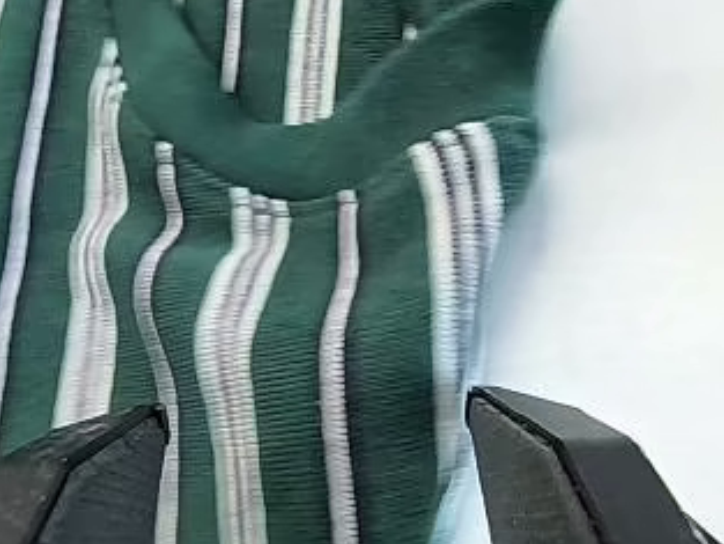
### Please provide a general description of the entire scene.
A green textile with pale, ribbed vertical stripes fills most of the view, and a curved fold or band interrupts the stripes across its upper part. A bright, nearly featureless white area lies to the right. Two dark gripper fingers extend into the view from the lower left and lower right corners.

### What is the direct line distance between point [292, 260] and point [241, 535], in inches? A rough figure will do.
About 2 in.

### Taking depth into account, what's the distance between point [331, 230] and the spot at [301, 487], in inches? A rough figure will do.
Just about 2 in.

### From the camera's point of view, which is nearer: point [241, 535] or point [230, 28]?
Point [241, 535] is the nearer one.

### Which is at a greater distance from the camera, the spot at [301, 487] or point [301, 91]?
Point [301, 91] lies farther out.

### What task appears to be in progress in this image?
Possibly handling or folding cloth.

